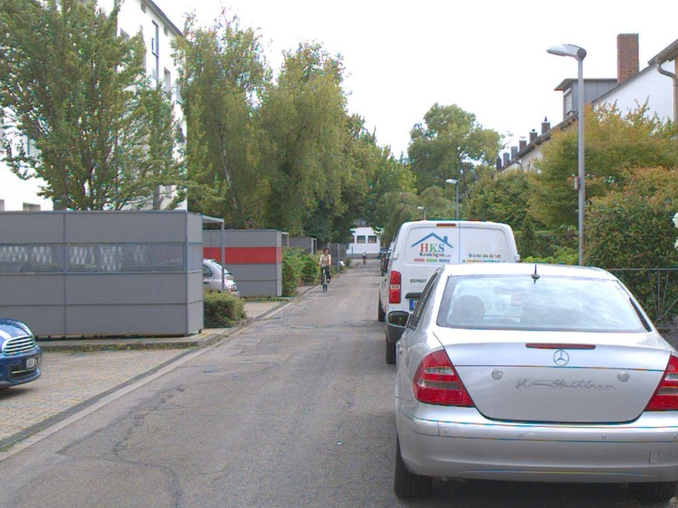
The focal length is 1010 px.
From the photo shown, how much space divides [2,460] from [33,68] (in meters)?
17.1

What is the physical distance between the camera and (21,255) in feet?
63.3

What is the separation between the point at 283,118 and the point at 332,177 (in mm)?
6055

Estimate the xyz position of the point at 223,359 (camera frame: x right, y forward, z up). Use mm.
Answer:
(-1723, 15383, -1522)

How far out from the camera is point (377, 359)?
14554 millimetres

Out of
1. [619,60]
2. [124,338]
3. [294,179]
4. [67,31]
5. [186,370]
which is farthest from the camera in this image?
[294,179]

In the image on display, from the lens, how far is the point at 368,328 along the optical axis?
20625mm

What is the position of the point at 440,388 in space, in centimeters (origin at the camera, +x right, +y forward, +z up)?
(55, 548, -70)

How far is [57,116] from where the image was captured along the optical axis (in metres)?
22.6

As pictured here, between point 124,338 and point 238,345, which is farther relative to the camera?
point 124,338

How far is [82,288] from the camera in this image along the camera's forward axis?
63.1 feet

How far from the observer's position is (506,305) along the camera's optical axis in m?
5.46

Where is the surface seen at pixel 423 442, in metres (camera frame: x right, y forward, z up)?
(0.45, 5.36, -0.96)

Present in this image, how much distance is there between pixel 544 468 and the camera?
5331mm

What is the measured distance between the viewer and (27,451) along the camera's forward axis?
27.6 feet

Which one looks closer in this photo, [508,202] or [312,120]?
[508,202]

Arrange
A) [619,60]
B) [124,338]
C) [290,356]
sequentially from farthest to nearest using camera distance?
1. [619,60]
2. [124,338]
3. [290,356]

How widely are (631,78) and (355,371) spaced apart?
954 inches

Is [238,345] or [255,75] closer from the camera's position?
[238,345]

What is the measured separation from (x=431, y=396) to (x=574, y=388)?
2.53ft

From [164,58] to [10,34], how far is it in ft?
115

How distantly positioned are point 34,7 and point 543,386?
2098 centimetres

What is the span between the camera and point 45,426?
9908mm
